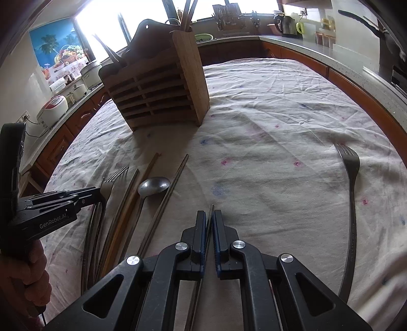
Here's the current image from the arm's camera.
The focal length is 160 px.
Taking depth into account, the cloth-covered table near [280, 101] and the spot at pixel [293, 219] are 191 mm apart.
The cloth-covered table near [280, 101] sits 214 mm from the camera.
From where the picture was taken, the spot at pixel [73, 204] is about 109 mm away.
From the camera's viewpoint, the farther of the spot at pixel [315, 98] and the spot at pixel [293, 219] is the spot at pixel [315, 98].
The distance between the lens and the spot at pixel [259, 72] is 319 mm.
From the viewpoint of this photo, the spot at pixel [321, 82] is 247 mm away.
The depth of the spot at pixel [267, 210] is 121 mm.
